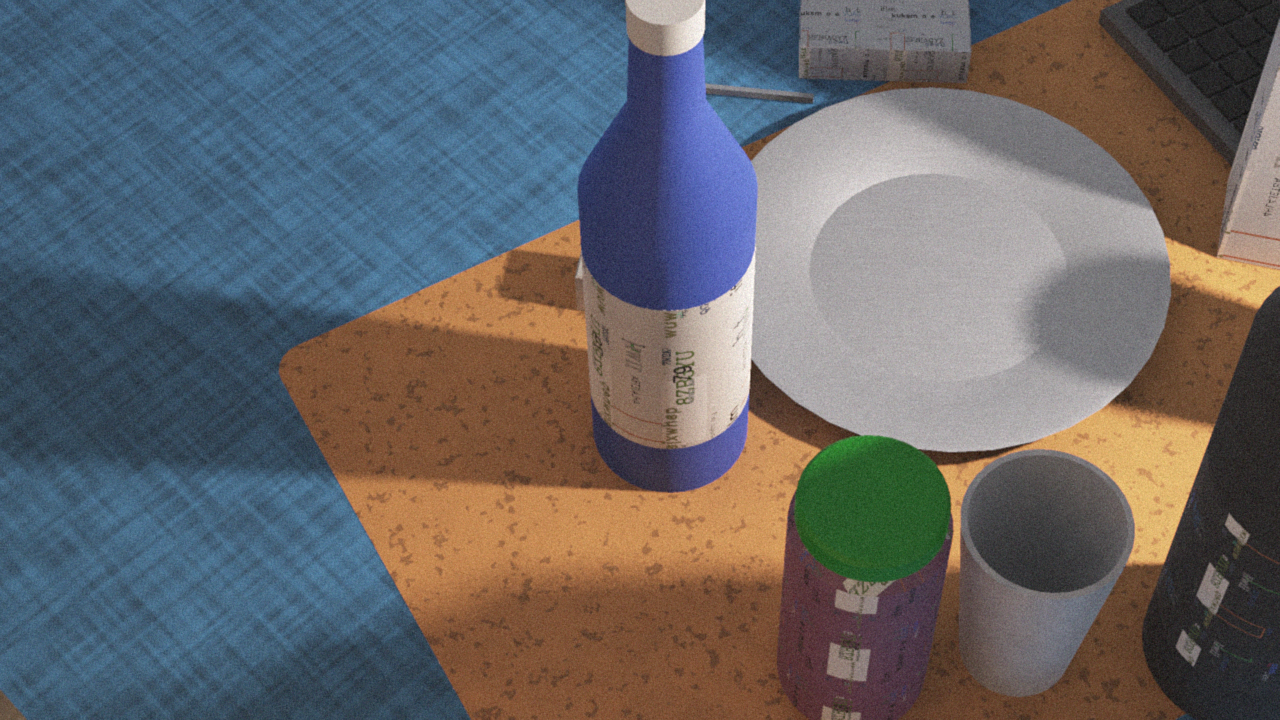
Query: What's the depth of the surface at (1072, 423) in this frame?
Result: about 105.3 centimeters
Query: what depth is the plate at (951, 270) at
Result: about 112.1 centimeters
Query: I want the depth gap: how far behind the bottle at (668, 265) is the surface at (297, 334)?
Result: about 20.7 centimeters
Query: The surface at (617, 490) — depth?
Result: about 105.5 centimeters
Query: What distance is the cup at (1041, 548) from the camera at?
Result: about 98.0 centimeters
